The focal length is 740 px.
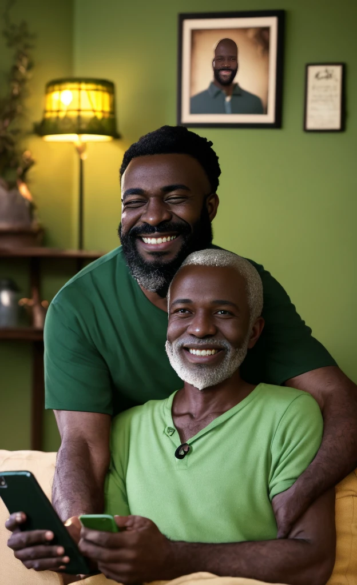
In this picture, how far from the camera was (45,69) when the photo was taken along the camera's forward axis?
150 inches

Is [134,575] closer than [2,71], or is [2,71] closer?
[134,575]

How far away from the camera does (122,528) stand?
1344 millimetres

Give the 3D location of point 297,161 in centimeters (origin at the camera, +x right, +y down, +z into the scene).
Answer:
(59, -65, 370)

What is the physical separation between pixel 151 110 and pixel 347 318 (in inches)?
57.2

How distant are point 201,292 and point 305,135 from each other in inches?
90.3

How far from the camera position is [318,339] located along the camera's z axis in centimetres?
371

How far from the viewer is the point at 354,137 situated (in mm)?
3637

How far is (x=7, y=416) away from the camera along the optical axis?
12.6 feet

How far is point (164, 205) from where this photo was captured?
1749 mm

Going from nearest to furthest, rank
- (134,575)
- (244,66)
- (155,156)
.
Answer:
(134,575) < (155,156) < (244,66)

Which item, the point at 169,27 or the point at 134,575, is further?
the point at 169,27

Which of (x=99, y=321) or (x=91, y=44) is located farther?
(x=91, y=44)

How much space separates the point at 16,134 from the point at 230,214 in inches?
45.5

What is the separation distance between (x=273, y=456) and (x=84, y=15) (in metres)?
3.02

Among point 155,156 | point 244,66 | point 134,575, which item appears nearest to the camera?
point 134,575

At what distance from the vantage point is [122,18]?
3818 mm

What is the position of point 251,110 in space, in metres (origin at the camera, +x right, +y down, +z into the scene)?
(0.36, -0.91, 3.68)

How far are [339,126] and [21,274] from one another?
1773mm

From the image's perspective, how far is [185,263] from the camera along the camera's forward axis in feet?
5.51

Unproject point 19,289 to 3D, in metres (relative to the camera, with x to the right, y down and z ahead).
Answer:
(-0.78, -0.01, 3.60)

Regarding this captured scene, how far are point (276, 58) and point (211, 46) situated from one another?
1.11 ft

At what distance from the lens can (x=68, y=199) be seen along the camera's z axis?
12.9 ft
